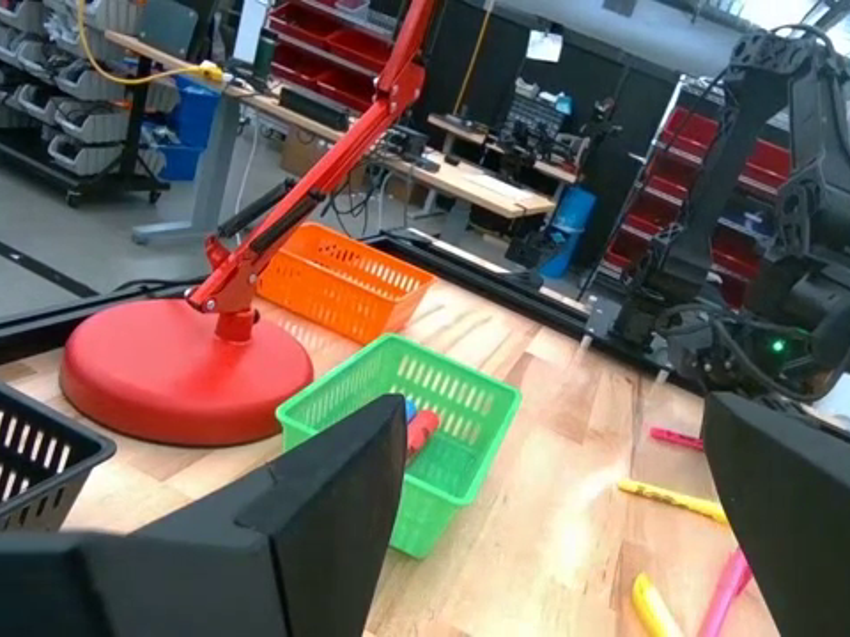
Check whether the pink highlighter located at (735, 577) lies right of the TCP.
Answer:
yes
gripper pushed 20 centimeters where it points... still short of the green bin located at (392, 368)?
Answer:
yes
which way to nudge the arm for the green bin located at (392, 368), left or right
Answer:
Confirmed: left.
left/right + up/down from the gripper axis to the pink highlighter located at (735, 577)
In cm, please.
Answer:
To line the gripper up with the pink highlighter located at (735, 577) in its own frame, it should move 15.1 centimeters to the right and 25.5 centimeters down.
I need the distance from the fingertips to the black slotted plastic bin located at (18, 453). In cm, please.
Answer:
Close to 26.8 centimeters.
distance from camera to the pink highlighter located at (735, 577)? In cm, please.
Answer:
The pink highlighter located at (735, 577) sits about 40.9 centimeters away.
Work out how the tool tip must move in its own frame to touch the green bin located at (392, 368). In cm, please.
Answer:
In the tool frame, the offset from the fingertips to the green bin located at (392, 368) is 10.0 centimeters to the left, 12.6 centimeters down and 30.2 centimeters forward.
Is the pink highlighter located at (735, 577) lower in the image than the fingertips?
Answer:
Yes.
